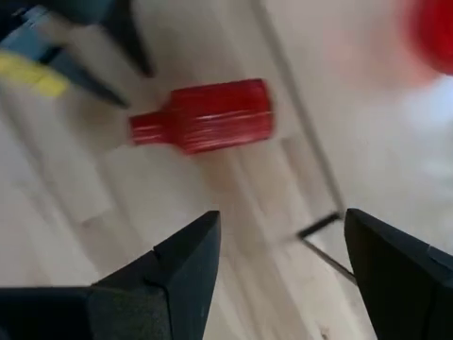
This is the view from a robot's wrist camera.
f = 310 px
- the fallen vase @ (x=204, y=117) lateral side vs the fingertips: left
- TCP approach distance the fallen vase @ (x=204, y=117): 16.3 centimeters
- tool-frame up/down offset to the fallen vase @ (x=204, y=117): 0.6 centimeters up
